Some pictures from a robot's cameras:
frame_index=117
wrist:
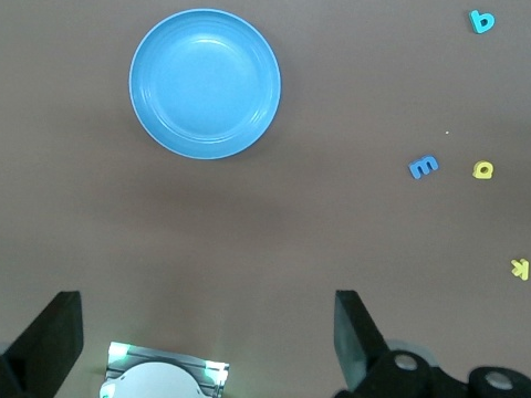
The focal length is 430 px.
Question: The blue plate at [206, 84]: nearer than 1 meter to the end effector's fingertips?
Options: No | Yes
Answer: Yes

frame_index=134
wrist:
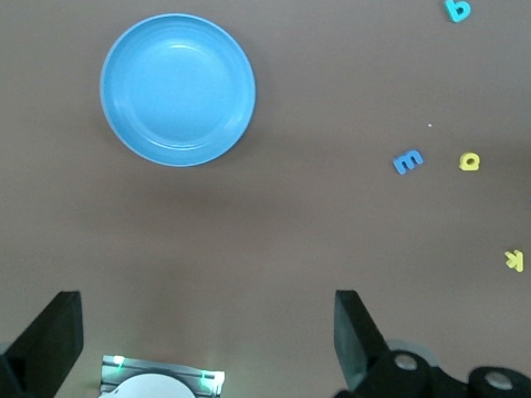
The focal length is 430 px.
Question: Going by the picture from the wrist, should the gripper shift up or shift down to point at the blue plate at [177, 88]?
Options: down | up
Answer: up

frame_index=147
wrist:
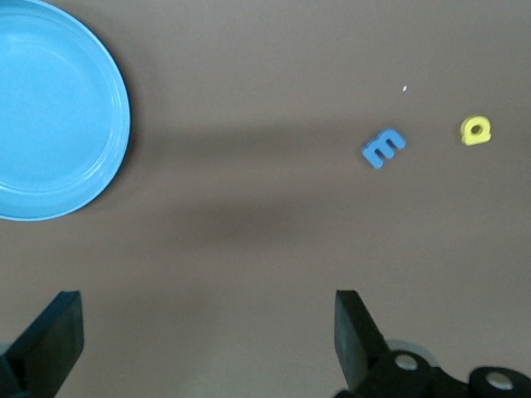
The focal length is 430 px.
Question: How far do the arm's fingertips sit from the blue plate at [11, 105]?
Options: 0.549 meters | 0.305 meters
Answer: 0.305 meters

